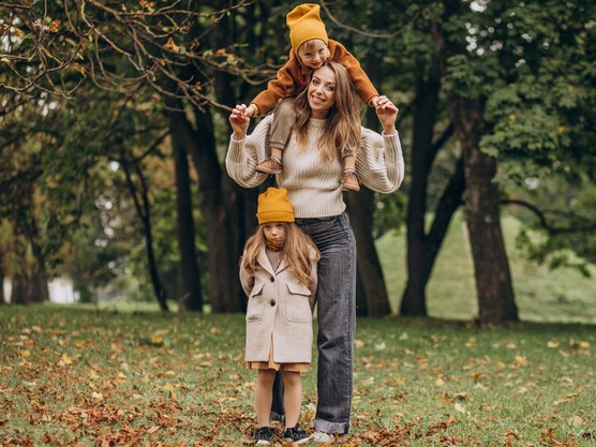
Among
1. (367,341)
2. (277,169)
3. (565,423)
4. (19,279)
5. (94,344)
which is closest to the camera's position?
(277,169)

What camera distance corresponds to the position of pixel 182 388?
7136 millimetres

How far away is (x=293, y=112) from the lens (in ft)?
16.9

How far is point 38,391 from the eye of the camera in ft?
20.4

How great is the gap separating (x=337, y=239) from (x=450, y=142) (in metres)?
17.8

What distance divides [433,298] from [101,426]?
88.7 ft

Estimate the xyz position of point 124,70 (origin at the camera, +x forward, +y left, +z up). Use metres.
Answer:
(12.00, 2.39, 2.12)

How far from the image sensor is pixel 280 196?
16.5 ft

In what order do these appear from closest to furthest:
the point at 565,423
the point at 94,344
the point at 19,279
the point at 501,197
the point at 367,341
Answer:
the point at 565,423
the point at 94,344
the point at 367,341
the point at 501,197
the point at 19,279

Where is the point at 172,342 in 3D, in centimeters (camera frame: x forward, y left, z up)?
(1053, 153, -144)

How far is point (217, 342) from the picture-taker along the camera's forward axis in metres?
10.9

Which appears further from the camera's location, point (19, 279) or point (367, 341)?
point (19, 279)

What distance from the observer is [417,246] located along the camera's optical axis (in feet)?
59.5

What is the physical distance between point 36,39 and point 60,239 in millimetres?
8222

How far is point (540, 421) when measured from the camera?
6.34 m

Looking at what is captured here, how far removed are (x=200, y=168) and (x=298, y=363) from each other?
1187 centimetres

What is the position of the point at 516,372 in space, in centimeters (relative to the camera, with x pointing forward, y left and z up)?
(959, -240, -164)

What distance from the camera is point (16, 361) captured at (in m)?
7.47

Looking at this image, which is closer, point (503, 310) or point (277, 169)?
point (277, 169)

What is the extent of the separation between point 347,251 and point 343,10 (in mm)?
9049

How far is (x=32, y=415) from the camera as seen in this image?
540cm

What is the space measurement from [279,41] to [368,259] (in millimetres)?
4683

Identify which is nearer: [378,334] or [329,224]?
[329,224]
